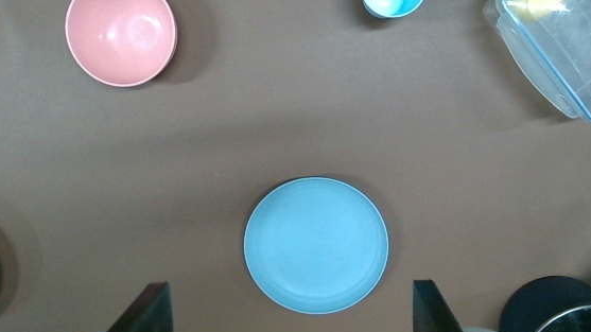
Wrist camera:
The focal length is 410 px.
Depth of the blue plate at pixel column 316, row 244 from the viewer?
585mm
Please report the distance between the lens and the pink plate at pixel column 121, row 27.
543mm
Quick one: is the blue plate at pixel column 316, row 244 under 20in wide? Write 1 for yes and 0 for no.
1
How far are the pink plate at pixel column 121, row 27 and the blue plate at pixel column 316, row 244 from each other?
399mm
